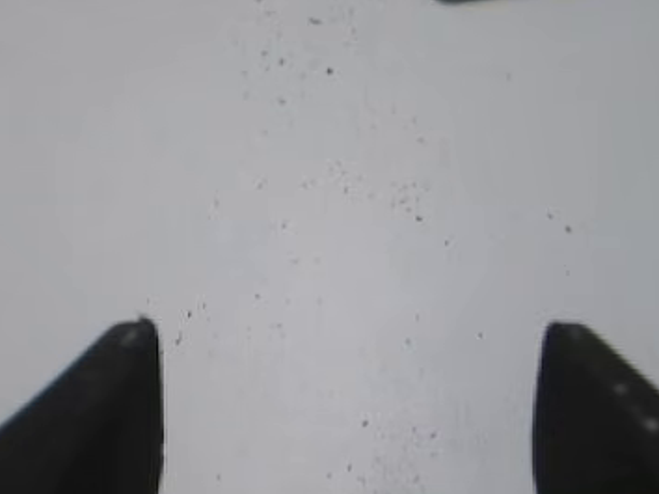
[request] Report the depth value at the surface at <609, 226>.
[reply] 33.7 centimeters
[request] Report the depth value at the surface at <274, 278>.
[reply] 34.4 centimeters
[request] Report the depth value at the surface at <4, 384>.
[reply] 34.2 centimeters
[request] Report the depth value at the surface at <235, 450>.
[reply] 32.5 centimeters
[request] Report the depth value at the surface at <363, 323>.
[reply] 33.5 centimeters
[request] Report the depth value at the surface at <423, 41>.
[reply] 37.1 centimeters
